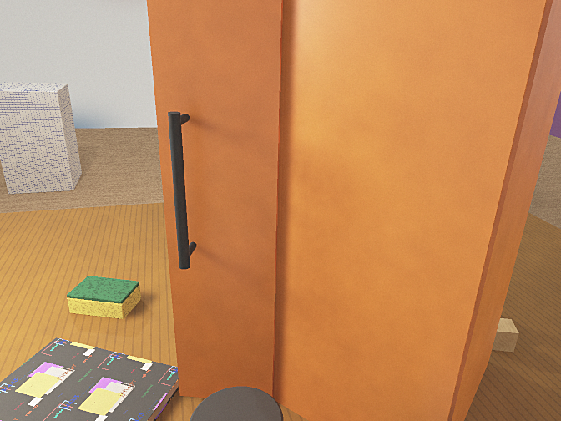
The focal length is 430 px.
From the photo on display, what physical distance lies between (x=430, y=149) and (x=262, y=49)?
0.578 feet

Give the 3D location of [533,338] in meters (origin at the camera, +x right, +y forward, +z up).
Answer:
(0.415, 0.683, -0.211)

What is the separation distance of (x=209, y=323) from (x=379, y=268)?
227 millimetres

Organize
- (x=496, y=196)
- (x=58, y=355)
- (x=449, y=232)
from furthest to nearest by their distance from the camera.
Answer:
(x=58, y=355), (x=449, y=232), (x=496, y=196)

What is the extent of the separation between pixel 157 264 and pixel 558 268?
847 millimetres

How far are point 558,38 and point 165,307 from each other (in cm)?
66.6

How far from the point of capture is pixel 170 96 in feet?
1.39

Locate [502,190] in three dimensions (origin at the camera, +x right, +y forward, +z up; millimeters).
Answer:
(171, 322, 15)

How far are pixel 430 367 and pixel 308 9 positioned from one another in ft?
1.14

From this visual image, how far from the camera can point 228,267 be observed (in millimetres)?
491

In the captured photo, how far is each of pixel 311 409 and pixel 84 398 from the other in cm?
27.8

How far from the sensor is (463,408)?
0.49 m

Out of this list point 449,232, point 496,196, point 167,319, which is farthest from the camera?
point 167,319

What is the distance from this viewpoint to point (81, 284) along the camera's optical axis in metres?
0.75

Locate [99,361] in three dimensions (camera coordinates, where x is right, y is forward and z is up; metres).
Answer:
(-0.245, 0.613, -0.205)

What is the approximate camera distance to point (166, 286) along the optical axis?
0.82 meters

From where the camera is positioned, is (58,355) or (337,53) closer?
(337,53)

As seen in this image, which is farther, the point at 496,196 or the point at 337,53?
the point at 337,53

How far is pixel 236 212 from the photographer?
1.520 ft

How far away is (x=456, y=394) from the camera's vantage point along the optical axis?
0.40m

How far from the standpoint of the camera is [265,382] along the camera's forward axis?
0.55m

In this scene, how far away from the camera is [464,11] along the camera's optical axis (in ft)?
0.98
